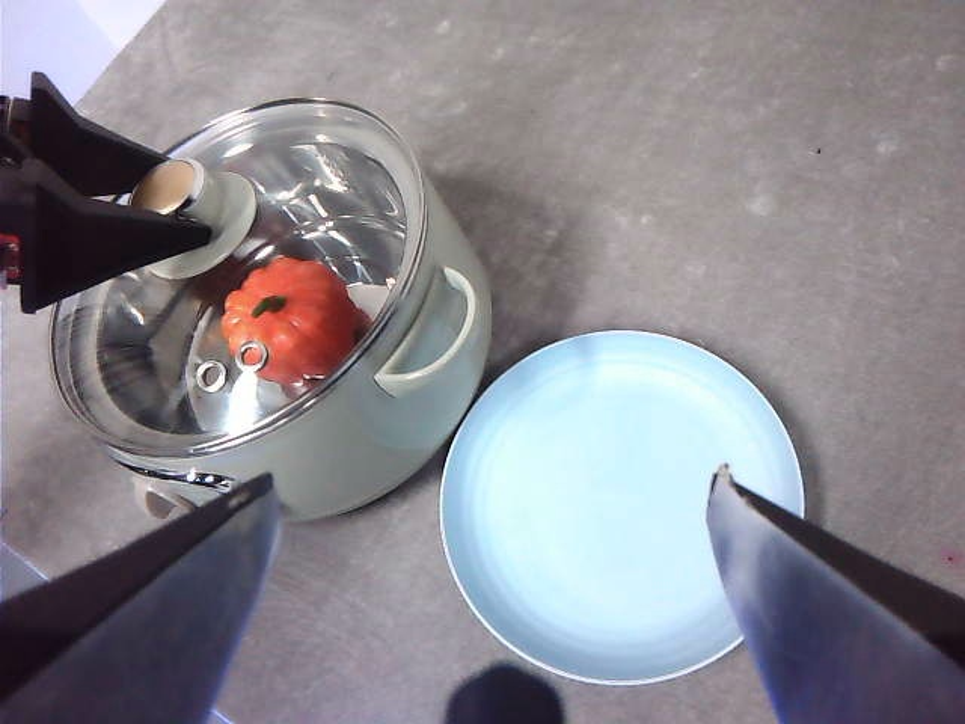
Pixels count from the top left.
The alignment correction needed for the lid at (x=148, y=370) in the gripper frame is 0.215 m to the left and 0.088 m down.
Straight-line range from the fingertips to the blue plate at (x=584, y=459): 0.286 m.
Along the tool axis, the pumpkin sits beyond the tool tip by 0.268 m.
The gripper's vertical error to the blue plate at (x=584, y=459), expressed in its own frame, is 0.133 m down.
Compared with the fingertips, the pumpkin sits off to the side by 0.117 m to the left.
